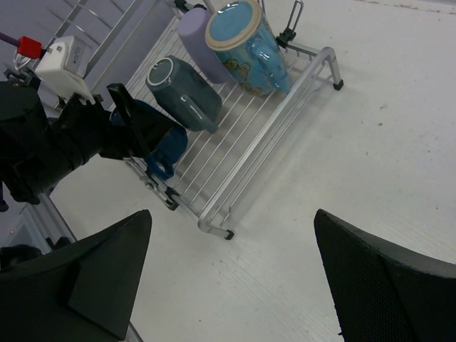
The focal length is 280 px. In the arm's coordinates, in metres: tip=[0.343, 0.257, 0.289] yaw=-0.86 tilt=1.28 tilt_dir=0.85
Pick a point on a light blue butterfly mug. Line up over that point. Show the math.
Light blue butterfly mug: at (239, 35)
Spot straight below the gripper: (320, 255)
Error right in the image ≈ -0.040 m
Error up in the image ≈ 0.248 m
Image right, in the arm's axes = (cos(yaw), sin(yaw)) = (cos(-0.86), sin(-0.86)) = (0.652, -0.758)
Image up, in the arm's axes = (-sin(yaw), cos(yaw)) = (0.758, 0.652)
Move = error right × image right + error up × image up = -0.040 × (0.652, -0.758) + 0.248 × (0.758, 0.652) = (0.162, 0.192) m
New position = tip + move = (0.343, 0.257) + (0.162, 0.192) = (0.505, 0.449) m
Distance to move = √(0.162² + 0.192²) = 0.251 m
Already lined up (within 0.02 m)? 0.251 ≥ 0.02, so no
